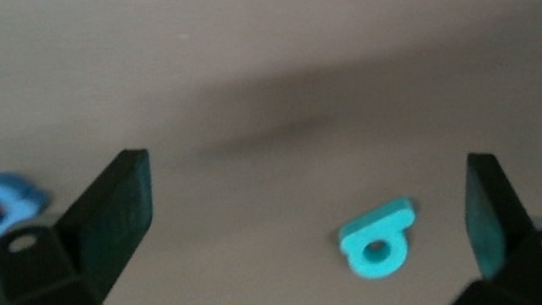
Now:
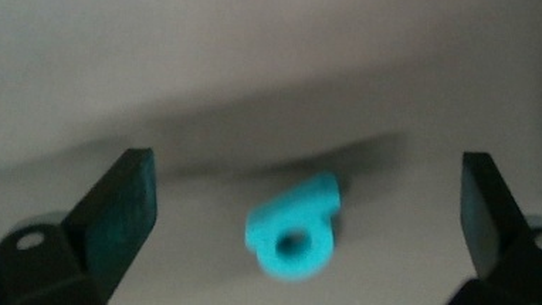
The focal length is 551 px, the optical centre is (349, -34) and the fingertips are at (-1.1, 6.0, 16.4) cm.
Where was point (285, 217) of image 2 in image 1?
[372, 231]
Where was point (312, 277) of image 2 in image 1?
[391, 277]
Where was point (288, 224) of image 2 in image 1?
[374, 237]
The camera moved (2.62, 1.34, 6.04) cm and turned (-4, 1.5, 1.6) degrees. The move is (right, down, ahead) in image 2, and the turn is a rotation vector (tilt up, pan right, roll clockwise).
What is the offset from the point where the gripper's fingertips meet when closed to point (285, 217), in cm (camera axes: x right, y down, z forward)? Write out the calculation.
Same point in image 1: (372, 231)
Lens distortion: small
Corrected for the turn = (372, 231) rotated by (4, -1.5, -1.6) degrees = (364, 184)
Parallax in x = 364 - 285 = 79 px
Pixels from centre = 364 - 349 = 15 px
Depth = (focal length * move right - pixels from centre * move ahead) / parallax = (551 * 2.62 - 15 * 6.04) / 79 = (1443.62 - 90.6) / 79 = 1353.02 / 79 = 17.1 cm
Right of the camera = (x - centre x) * depth / focal length = (285 - 349) * 17.1 / 551 = -2.0 cm
Down from the camera = (y - centre y) * depth / focal length = (217 - (-34)) * 17.1 / 551 = 7.8 cm
Offset = (right, down, depth) - fingertips = (-2.0, 7.8, 17.1) - (-1.1, 6.0, 16.4) = (-0.9, 1.8, 0.7) cm
Between the fingers? no
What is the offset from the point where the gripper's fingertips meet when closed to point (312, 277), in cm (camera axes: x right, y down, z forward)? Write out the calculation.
Same point in image 1: (391, 277)
Lens distortion: small
Corrected for the turn = (391, 277) rotated by (4, -1.5, -1.6) degrees = (383, 227)
Parallax in x = 383 - 312 = 71 px
Pixels from centre = 383 - 349 = 34 px
Depth = (focal length * move right - pixels from centre * move ahead) / parallax = (551 * 2.62 - 34 * 6.04) / 71 = (1443.62 - 205.36) / 71 = 1238.26 / 71 = 17.4 cm
Right of the camera = (x - centre x) * depth / focal length = (312 - 349) * 17.4 / 551 = -1.2 cm
Down from the camera = (y - centre y) * depth / focal length = (277 - (-34)) * 17.4 / 551 = 9.8 cm
Offset = (right, down, depth) - fingertips = (-1.2, 9.8, 17.4) - (-1.1, 6.0, 16.4) = (-0.1, 3.8, 1.0) cm
Between the fingers? no
